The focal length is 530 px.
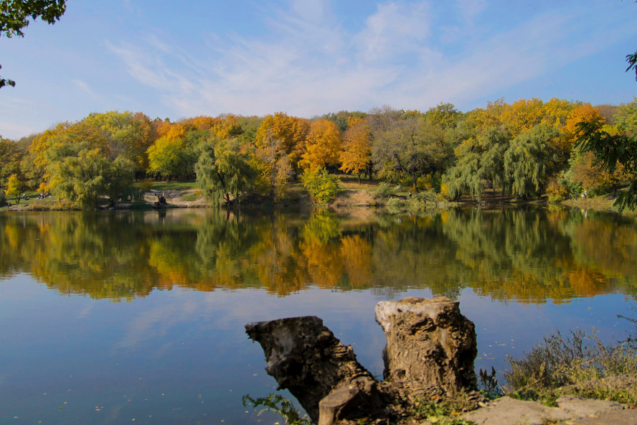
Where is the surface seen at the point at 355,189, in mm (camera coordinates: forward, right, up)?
(58768, 4074, 2636)

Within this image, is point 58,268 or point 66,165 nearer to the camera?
point 58,268

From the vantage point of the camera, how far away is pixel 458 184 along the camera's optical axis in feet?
162

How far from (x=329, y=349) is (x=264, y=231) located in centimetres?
2570

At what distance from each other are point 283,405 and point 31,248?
2176cm

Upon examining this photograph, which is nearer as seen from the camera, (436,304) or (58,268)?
(436,304)

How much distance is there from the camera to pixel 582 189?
4733 centimetres

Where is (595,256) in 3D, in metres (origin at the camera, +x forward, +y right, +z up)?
(19.31, 9.88, -1.55)

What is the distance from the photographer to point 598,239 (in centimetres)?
2412

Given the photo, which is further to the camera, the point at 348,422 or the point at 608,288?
the point at 608,288

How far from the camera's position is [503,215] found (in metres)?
38.8

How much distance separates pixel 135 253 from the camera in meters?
21.7

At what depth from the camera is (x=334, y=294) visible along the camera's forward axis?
13.7 metres

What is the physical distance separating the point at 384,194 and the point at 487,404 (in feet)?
160

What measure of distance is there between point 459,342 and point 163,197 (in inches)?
2131

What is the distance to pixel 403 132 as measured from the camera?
55.4m

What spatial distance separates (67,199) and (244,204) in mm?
17003

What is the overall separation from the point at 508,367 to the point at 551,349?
0.74 meters

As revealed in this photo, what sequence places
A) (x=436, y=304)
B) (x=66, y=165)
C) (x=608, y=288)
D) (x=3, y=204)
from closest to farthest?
1. (x=436, y=304)
2. (x=608, y=288)
3. (x=66, y=165)
4. (x=3, y=204)

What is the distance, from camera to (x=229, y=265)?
1865 centimetres

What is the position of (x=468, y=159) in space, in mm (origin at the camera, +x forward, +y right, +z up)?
(49290, 13914, 5002)

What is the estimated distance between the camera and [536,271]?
16954mm

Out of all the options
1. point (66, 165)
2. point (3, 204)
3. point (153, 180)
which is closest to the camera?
point (66, 165)
